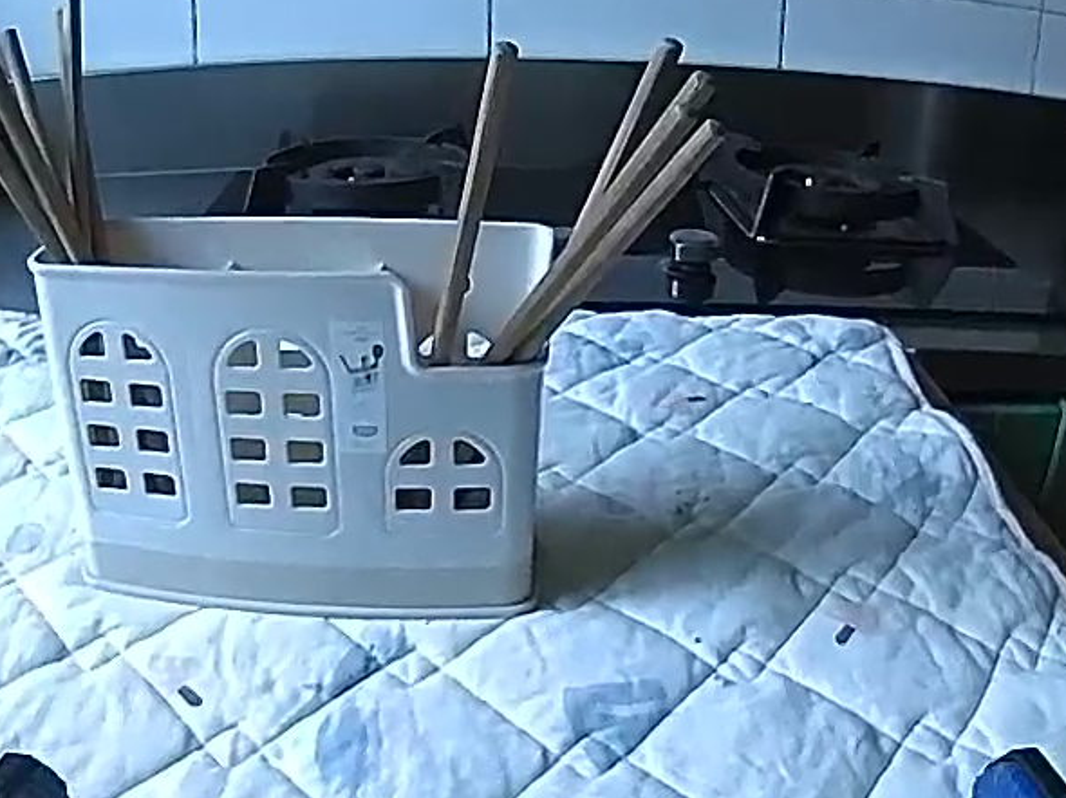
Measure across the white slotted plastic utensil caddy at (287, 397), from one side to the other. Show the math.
Physical size ≈ 15.7 cm
Opposite edges: (287, 219), (287, 611)
Size in pixels = 611 - 219 = 392 px
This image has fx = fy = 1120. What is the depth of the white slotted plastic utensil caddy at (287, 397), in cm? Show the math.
Depth = focal length × physical size / size in pixels = 1120 × 15.7 / 392 = 44.9 cm
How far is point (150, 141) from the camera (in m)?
1.174
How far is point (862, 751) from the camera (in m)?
0.367
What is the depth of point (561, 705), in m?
0.392
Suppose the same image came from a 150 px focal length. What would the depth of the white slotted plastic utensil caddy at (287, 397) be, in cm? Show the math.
Depth = focal length × physical size / size in pixels = 150 × 15.7 / 392 = 6.0 cm
